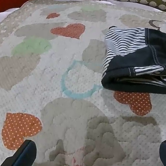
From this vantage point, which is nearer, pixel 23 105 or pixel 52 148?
pixel 52 148

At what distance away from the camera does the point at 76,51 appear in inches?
11.76

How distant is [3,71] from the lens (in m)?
0.259

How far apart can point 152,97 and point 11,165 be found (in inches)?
8.33

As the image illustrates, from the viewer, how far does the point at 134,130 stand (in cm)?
17.4

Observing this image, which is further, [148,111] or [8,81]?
[8,81]

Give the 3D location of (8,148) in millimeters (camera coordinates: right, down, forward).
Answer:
(-98, 80, 155)

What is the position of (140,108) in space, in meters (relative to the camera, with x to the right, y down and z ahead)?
(0.084, 0.037, 0.197)

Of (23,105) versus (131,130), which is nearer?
(131,130)

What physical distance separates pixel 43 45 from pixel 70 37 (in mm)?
68

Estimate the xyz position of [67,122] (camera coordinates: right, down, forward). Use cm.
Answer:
(-2.1, 5.1, 18.3)

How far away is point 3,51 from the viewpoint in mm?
310

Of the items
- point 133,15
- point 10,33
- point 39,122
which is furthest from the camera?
point 133,15

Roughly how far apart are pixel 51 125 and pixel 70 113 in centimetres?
3.1

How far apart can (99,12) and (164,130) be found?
0.434 meters

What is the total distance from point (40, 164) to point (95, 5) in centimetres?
56.6

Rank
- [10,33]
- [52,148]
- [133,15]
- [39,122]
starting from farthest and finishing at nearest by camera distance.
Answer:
[133,15], [10,33], [39,122], [52,148]

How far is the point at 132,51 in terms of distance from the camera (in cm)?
23.6

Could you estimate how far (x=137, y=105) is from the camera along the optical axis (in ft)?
0.663

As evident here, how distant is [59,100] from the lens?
0.687 ft

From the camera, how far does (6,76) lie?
0.814 feet

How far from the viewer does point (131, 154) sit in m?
0.151

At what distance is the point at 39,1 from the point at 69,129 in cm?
60.8
